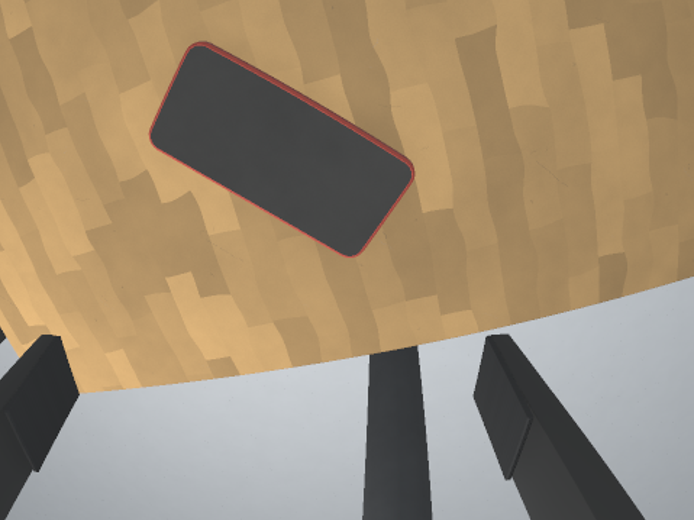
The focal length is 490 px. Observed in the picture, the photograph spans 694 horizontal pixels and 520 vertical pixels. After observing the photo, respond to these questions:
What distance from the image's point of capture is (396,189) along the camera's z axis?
27.2cm

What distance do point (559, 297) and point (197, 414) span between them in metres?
1.266

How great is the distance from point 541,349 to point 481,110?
1059mm

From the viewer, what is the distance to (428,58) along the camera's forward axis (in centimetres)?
24.5

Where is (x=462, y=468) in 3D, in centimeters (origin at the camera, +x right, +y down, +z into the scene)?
(36.5, 64.4, 139.6)

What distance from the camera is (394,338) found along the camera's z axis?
1.078 ft

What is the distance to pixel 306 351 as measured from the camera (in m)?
0.338

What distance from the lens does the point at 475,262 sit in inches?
11.80

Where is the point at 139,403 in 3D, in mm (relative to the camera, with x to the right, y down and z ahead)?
(-622, 440, 1347)

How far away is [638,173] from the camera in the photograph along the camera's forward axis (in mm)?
266

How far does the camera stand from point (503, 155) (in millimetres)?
268

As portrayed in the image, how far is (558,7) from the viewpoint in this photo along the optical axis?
227mm
